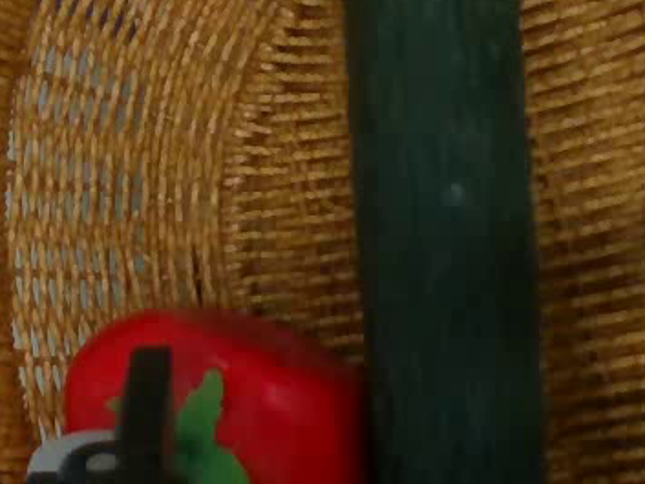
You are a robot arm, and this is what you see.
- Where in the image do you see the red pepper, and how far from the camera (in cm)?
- (271,415), 23 centimeters
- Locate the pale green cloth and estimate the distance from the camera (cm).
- Not in this picture
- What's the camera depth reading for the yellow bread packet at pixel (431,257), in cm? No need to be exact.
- Yellow bread packet not found
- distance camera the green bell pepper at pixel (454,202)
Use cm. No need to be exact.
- Can't see any green bell pepper
